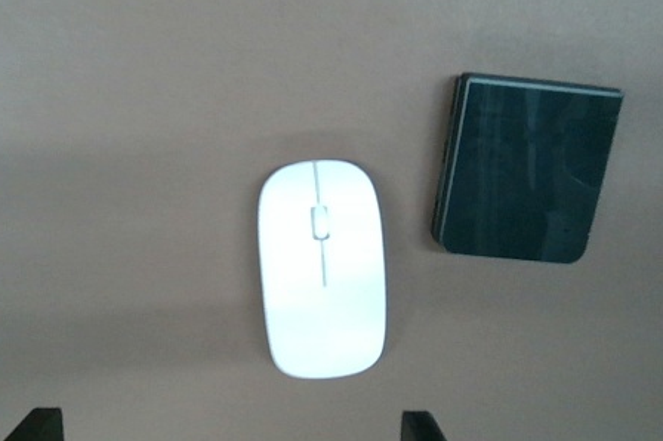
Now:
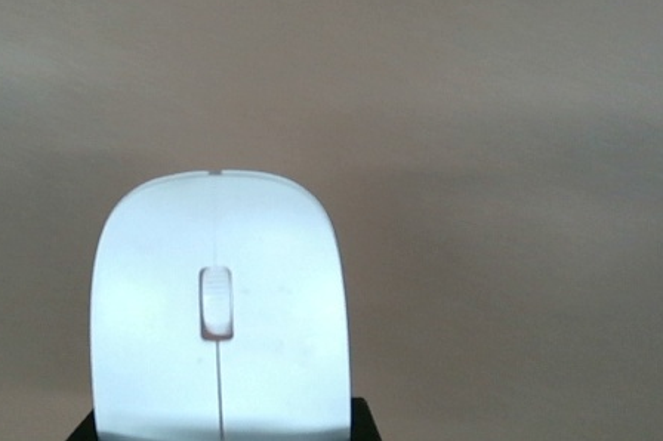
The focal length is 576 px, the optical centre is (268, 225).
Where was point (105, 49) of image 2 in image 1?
out of view
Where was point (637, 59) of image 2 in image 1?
out of view
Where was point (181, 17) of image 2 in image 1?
out of view
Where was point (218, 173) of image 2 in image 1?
moved
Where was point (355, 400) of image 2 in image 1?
on the gripper
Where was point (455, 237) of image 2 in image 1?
out of view
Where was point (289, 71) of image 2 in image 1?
out of view
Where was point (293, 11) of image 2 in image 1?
out of view
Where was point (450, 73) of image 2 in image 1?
out of view
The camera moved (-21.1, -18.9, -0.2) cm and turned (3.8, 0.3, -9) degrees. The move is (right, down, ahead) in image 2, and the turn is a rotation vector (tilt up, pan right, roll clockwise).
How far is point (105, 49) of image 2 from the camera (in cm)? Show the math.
Same point in image 1: out of view, so can't triangulate
Estimated depth ≈ 25.0 cm
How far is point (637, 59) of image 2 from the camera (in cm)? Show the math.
Same point in image 1: out of view, so can't triangulate
Estimated depth ≈ 24.3 cm
